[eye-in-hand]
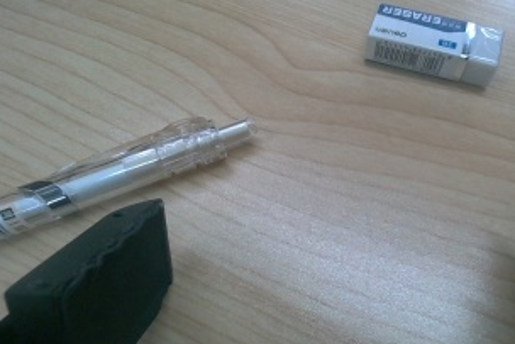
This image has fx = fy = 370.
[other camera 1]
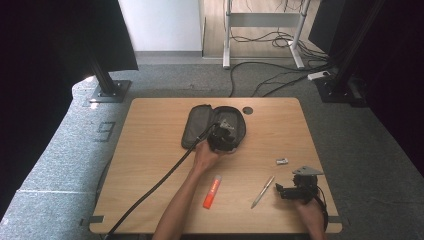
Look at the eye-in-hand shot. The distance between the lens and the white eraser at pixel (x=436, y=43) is 12.0 cm.
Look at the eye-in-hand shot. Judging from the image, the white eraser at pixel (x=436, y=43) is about 4.3 cm long.
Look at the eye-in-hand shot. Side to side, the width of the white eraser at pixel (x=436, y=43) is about 2.0 cm.
